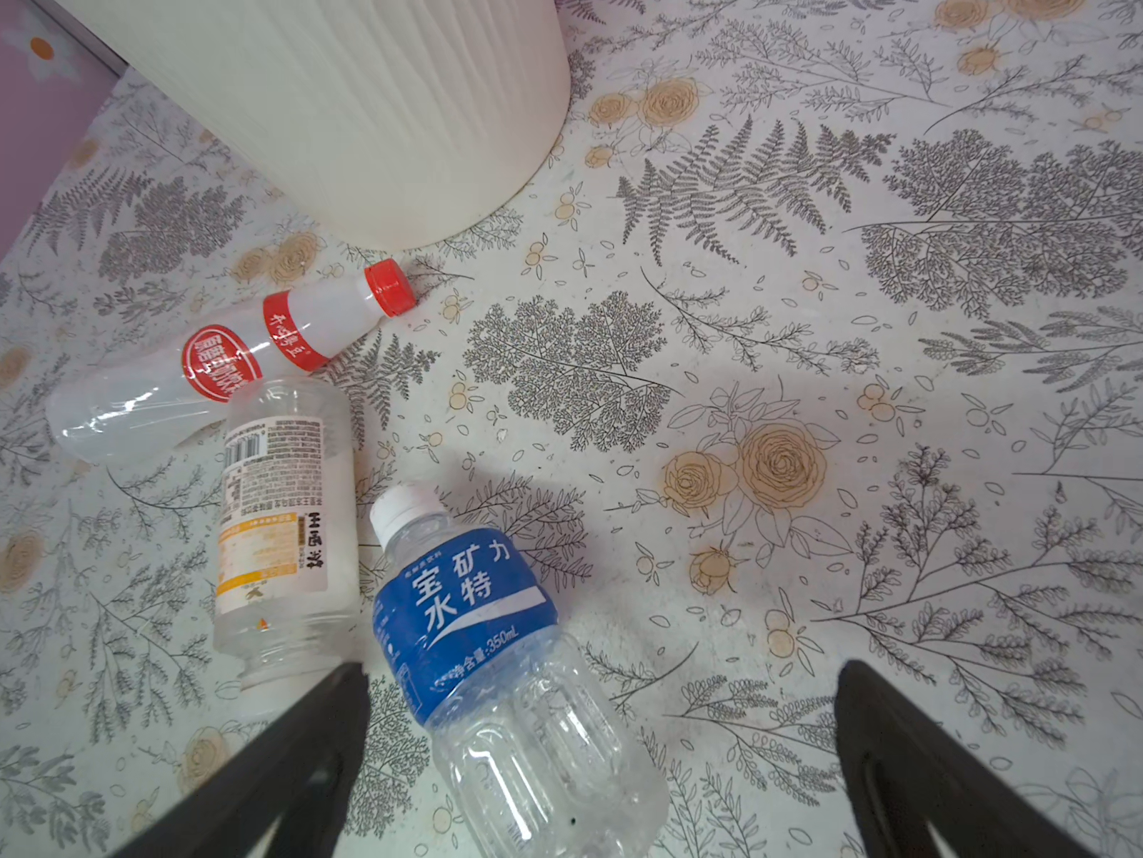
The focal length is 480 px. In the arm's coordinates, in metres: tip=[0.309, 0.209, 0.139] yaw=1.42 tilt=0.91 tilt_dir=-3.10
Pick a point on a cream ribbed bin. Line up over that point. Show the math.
Cream ribbed bin: pixel (369, 111)
Where the gripper would land: (669, 666)
Error right in the image ≈ -0.122 m
Error up in the image ≈ 0.236 m
Image right, in the arm's axes = (cos(yaw), sin(yaw)) = (cos(1.42), sin(1.42)) = (0.150, 0.989)
Image up, in the arm's axes = (-sin(yaw), cos(yaw)) = (-0.989, 0.150)
Move = error right × image right + error up × image up = -0.122 × (0.150, 0.989) + 0.236 × (-0.989, 0.150) = (-0.252, -0.085) m
Goal = tip + move = (0.309, 0.209) + (-0.252, -0.085) = (0.057, 0.124) m
Distance to move = √((-0.252)² + (-0.085)²) = 0.266 m
Already lined up (within 0.02 m)? 0.266 ≥ 0.02, so no
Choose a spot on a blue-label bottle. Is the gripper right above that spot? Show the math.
Blue-label bottle: pixel (473, 617)
Where the gripper would land: (669, 666)
Error right in the image ≈ -0.064 m
Error up in the image ≈ 0.018 m
Image right, in the arm's axes = (cos(yaw), sin(yaw)) = (cos(1.42), sin(1.42)) = (0.150, 0.989)
Image up, in the arm's axes = (-sin(yaw), cos(yaw)) = (-0.989, 0.150)
Move = error right × image right + error up × image up = -0.064 × (0.150, 0.989) + 0.018 × (-0.989, 0.150) = (-0.027, -0.061) m
Goal = tip + move = (0.309, 0.209) + (-0.027, -0.061) = (0.282, 0.148) m
Distance to move = √((-0.027)² + (-0.061)²) = 0.067 m
Lined up (within 0.02 m)? 0.067 ≥ 0.02, so no
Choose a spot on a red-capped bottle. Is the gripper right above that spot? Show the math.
Red-capped bottle: pixel (243, 363)
Where the gripper would land: (669, 666)
Error right in the image ≈ -0.229 m
Error up in the image ≈ 0.148 m
Image right, in the arm's axes = (cos(yaw), sin(yaw)) = (cos(1.42), sin(1.42)) = (0.150, 0.989)
Image up, in the arm's axes = (-sin(yaw), cos(yaw)) = (-0.989, 0.150)
Move = error right × image right + error up × image up = -0.229 × (0.150, 0.989) + 0.148 × (-0.989, 0.150) = (-0.181, -0.204) m
Goal = tip + move = (0.309, 0.209) + (-0.181, -0.204) = (0.128, 0.005) m
Distance to move = √((-0.181)² + (-0.204)²) = 0.273 m
Lined up (within 0.02 m)? 0.273 ≥ 0.02, so no
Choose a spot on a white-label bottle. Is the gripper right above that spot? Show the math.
White-label bottle: pixel (280, 520)
Where the gripper would land: (669, 666)
Error right in the image ≈ -0.168 m
Error up in the image ≈ 0.058 m
Image right, in the arm's axes = (cos(yaw), sin(yaw)) = (cos(1.42), sin(1.42)) = (0.150, 0.989)
Image up, in the arm's axes = (-sin(yaw), cos(yaw)) = (-0.989, 0.150)
Move = error right × image right + error up × image up = -0.168 × (0.150, 0.989) + 0.058 × (-0.989, 0.150) = (-0.083, -0.157) m
Goal = tip + move = (0.309, 0.209) + (-0.083, -0.157) = (0.226, 0.052) m
Distance to move = √((-0.083)² + (-0.157)²) = 0.178 m
Lined up (within 0.02 m)? 0.178 ≥ 0.02, so no
